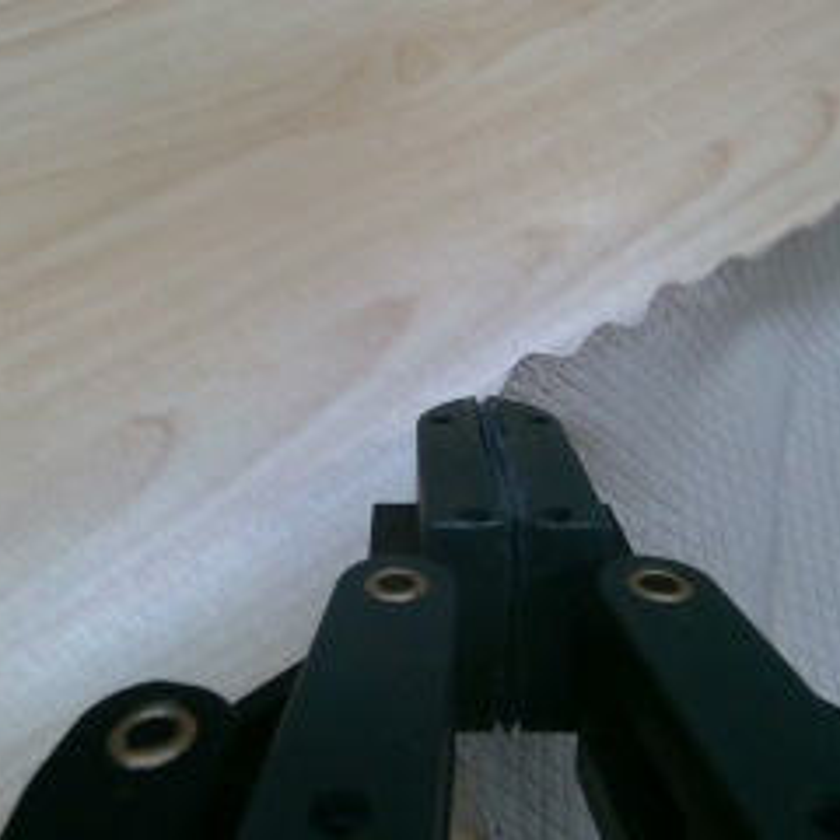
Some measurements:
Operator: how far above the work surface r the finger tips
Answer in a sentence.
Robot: The tool tip's height over the work surface is 0.8 in.
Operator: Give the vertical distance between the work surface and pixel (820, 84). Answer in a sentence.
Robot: Relative to the work surface, the height of pixel (820, 84) is 0.0 in.
